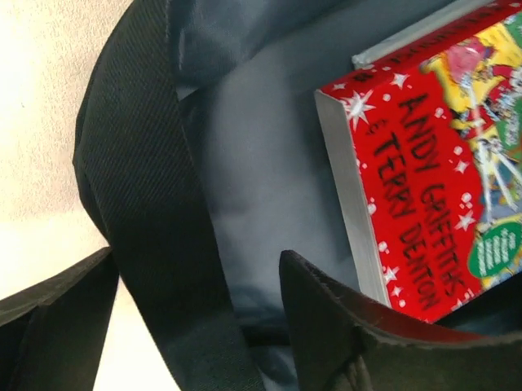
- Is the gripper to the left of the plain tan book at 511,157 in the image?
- plain tan book not visible
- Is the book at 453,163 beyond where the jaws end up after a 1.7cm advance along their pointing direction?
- yes
